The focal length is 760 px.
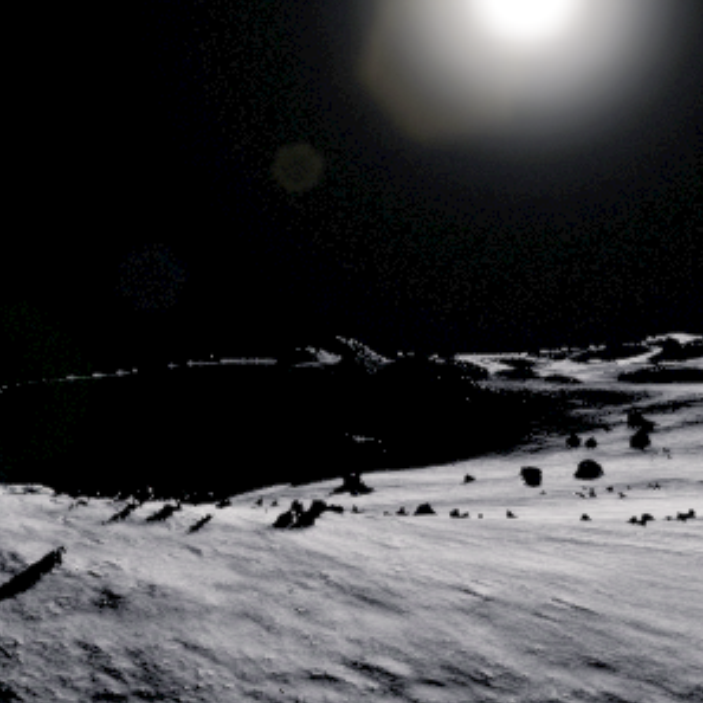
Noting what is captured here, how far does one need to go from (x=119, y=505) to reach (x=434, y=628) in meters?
9.62

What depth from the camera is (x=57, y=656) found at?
10463mm

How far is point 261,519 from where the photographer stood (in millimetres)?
19824

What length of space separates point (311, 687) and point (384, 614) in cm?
303

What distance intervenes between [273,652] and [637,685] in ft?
16.2

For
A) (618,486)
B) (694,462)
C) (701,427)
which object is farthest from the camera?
(701,427)

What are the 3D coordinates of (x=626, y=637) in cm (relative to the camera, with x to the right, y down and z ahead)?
(406, 429, 1369)

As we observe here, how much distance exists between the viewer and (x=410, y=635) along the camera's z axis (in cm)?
1272

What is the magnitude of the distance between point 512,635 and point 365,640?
2446mm

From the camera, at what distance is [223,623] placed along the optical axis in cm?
1221

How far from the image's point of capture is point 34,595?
1230 centimetres

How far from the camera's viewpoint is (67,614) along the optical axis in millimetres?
11773

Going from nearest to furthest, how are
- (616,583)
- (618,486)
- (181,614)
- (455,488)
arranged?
(181,614)
(616,583)
(618,486)
(455,488)

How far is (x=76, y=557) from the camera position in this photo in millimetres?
14387

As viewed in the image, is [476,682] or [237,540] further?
[237,540]

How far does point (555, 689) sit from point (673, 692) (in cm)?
162

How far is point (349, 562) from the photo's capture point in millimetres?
16199

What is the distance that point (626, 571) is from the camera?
17938 millimetres

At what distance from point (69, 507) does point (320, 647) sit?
9.28 meters

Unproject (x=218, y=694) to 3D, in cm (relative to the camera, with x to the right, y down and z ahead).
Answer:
(-176, 413, 1008)

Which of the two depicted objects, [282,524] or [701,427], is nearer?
[282,524]

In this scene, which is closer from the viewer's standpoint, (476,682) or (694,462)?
(476,682)

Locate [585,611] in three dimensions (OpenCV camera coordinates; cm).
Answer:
(375, 424, 1470)
